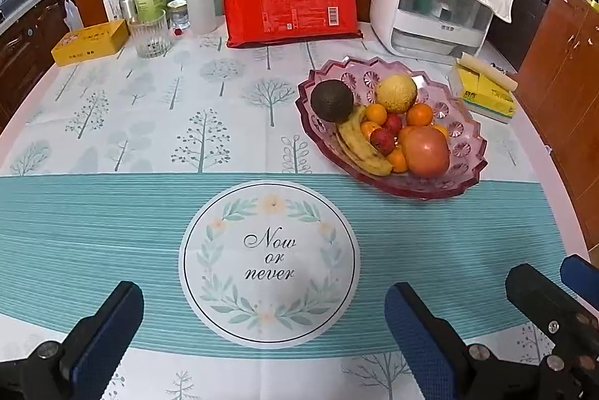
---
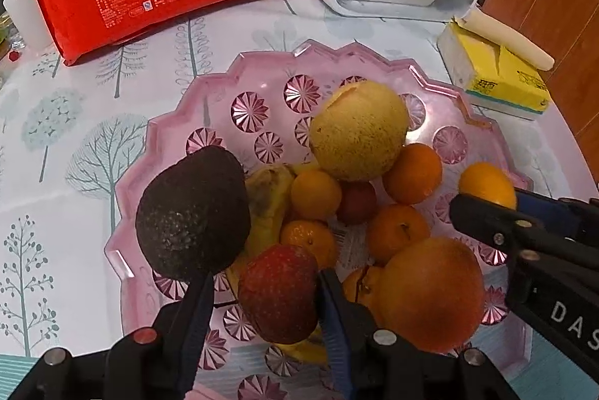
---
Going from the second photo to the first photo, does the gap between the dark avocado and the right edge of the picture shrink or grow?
Shrink
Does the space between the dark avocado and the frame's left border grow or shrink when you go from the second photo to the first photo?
Grow
